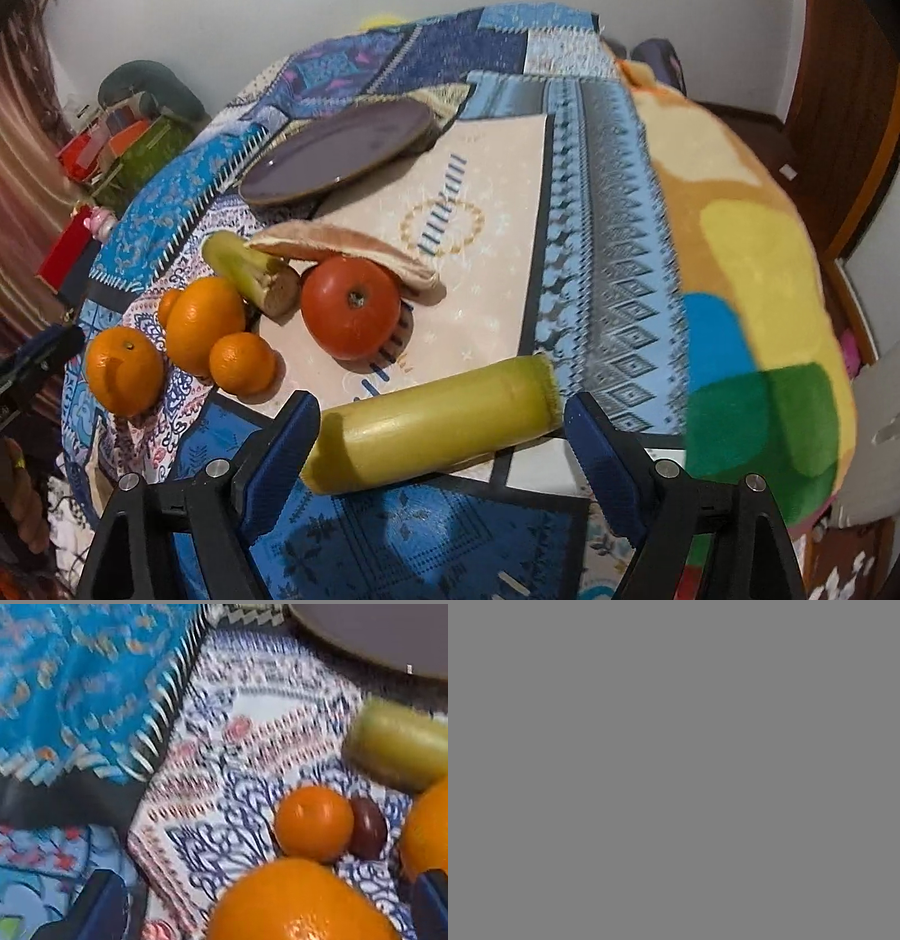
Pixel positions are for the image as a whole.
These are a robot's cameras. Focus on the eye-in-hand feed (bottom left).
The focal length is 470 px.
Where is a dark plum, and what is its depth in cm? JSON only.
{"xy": [369, 826], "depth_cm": 20.2}
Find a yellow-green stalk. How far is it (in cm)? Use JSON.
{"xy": [444, 753], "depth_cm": 21.1}
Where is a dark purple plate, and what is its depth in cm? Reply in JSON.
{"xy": [414, 620], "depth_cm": 32.8}
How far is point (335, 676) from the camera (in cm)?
28.0
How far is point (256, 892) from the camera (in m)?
0.133
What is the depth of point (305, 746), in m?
0.245
